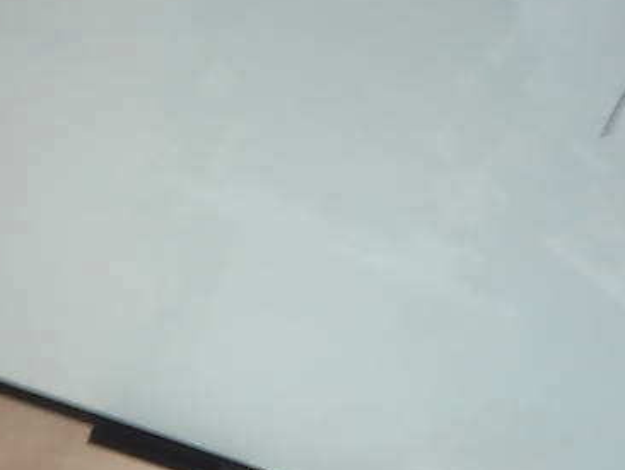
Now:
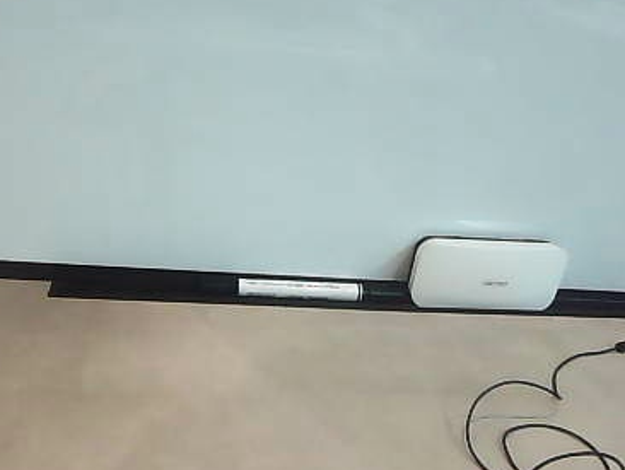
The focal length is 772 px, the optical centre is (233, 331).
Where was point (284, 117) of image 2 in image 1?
[329, 356]
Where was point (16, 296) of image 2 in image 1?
hidden
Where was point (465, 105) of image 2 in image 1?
[480, 391]
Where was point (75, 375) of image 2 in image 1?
[59, 461]
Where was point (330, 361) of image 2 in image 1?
out of view
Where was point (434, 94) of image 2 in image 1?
[457, 376]
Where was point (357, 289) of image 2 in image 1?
out of view
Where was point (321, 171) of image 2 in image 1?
[347, 406]
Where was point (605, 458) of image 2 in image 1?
out of view
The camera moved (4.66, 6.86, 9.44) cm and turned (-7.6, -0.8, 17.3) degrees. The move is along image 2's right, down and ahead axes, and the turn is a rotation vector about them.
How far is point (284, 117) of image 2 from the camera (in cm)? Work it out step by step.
In image 1: (329, 356)
Lens distortion: small
With the camera's turn undone = (329, 356) rotated by (7.6, 0.8, -17.3) degrees = (328, 223)
Shift in y = 223 - 117 = 106 px
Pixels from centre = 223 - 331 = -108 px
Depth = (focal length × move down - pixels from centre × move ahead) / shift = (772 × 6.86 - (-108) × 9.44) / 106 = (5295.92 - (-1019.52)) / 106 = 6315.44 / 106 = 59.6 cm
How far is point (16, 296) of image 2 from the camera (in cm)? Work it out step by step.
In image 1: hidden, so can't triangulate
Estimated depth ≈ 200.1 cm
